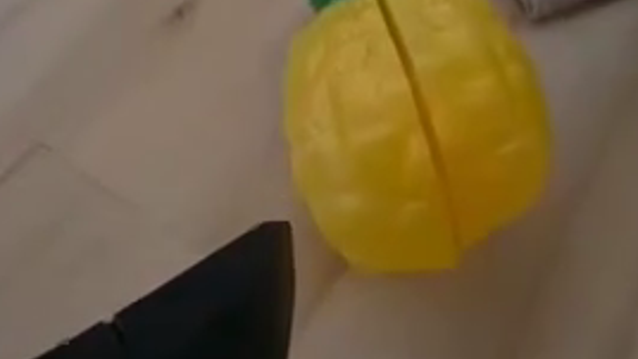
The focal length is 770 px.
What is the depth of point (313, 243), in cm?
15.2
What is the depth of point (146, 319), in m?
0.07
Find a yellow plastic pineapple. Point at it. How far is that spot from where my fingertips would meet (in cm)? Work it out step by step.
Where the fingertips would meet: pixel (489, 268), depth ~ 11.0 cm
Yellow plastic pineapple: pixel (417, 124), depth ~ 12.1 cm
Ahead = object depth - fingertip depth = 12.1 - 11.0 = 1.1 cm
Right of the fingertips ~ -1.0 cm
Down from the fingertips ~ -2.0 cm
Distance = sqrt(ahead**2 + right**2 + down**2) = sqrt(1.1**2 + (-1.0)**2 + (-2.0)**2) = 2.5 cm
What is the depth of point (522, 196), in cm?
13.2
